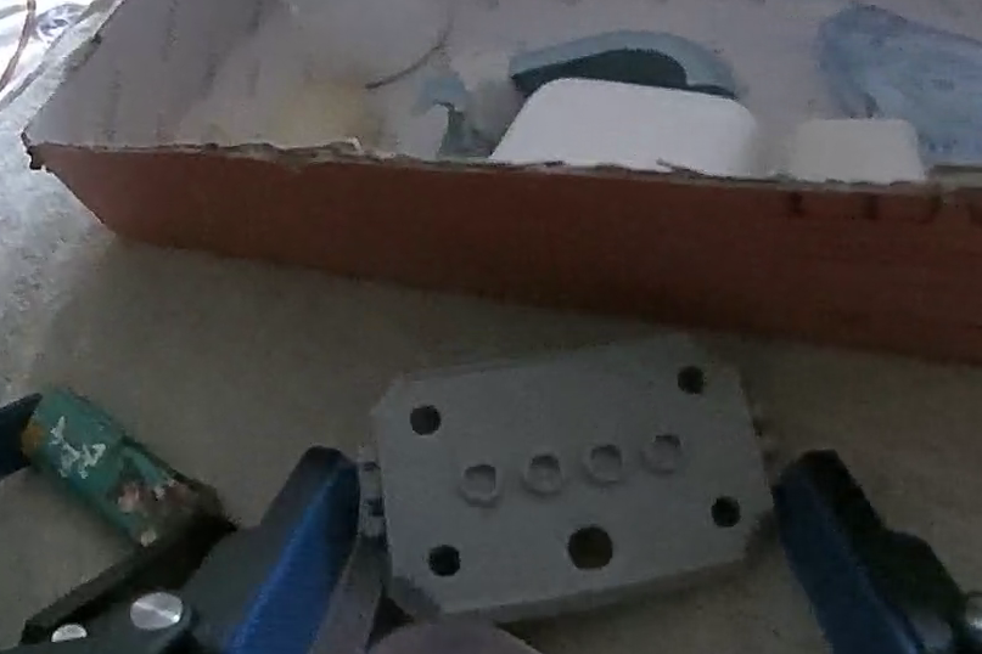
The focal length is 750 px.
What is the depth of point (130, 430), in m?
0.166
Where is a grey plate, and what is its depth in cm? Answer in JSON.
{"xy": [568, 491], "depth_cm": 11.2}
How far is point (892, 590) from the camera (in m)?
0.076
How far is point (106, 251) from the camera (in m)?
0.212
